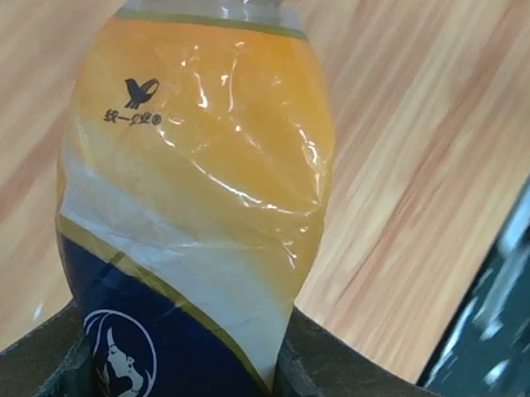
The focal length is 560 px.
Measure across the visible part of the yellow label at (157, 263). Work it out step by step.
Real size: about 3.8 cm
Edge pixels: (62, 254), (304, 277)
Apparent size = sqrt((304 - 62)^2 + (277 - 254)^2) = 243 px
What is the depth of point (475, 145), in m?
0.380
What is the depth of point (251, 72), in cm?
8.1
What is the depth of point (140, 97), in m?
0.080
